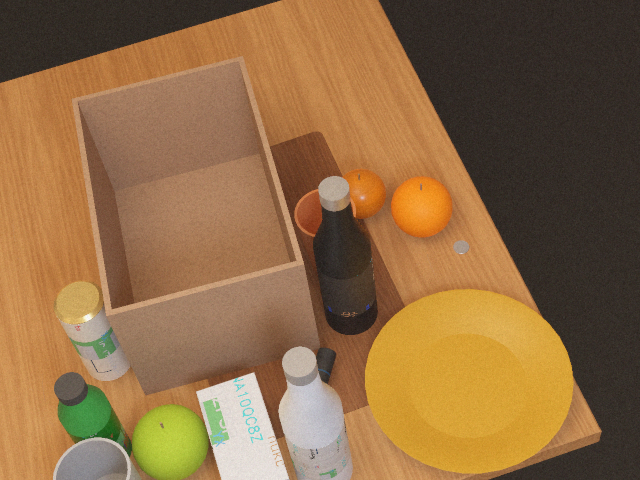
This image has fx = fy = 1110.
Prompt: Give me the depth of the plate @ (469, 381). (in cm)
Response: 118.6

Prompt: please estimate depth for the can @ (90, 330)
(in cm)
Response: 114.3

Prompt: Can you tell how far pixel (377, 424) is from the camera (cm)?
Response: 117.4

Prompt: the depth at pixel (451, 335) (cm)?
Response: 122.0

